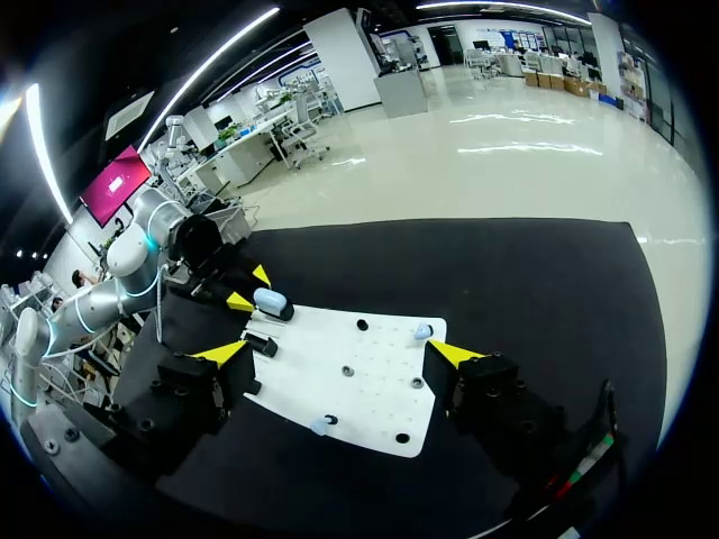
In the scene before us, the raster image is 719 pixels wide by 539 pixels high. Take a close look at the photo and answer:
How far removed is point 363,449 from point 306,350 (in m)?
0.147

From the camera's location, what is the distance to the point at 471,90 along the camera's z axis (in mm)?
3335

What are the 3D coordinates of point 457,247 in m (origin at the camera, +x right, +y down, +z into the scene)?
(0.160, -0.021, 0.314)

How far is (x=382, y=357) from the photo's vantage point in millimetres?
251

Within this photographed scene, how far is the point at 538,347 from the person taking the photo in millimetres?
182

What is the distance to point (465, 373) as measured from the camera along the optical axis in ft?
0.220

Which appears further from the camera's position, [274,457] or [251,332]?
[251,332]

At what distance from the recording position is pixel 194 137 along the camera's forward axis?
14.378 feet

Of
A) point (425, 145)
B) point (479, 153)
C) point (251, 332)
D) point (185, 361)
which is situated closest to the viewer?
point (185, 361)

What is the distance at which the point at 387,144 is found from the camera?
102.64 inches

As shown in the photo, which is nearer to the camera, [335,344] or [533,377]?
[533,377]

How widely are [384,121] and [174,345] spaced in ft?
12.867

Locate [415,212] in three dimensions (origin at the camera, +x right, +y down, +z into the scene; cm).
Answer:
(48.4, -34.6, 159.6)

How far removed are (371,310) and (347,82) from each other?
519.7 centimetres

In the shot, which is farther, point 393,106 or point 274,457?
point 393,106

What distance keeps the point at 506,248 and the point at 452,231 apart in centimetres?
8.9

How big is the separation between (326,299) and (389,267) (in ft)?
0.332

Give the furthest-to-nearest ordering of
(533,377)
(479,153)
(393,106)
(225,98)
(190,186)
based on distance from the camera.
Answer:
(225,98) → (190,186) → (393,106) → (479,153) → (533,377)

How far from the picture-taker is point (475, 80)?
3.774m

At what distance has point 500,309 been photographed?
0.231 meters

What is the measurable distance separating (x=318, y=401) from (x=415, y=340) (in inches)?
5.15

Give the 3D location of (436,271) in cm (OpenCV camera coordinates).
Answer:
(12.1, 1.2, 30.3)

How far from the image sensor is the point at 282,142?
3.238m
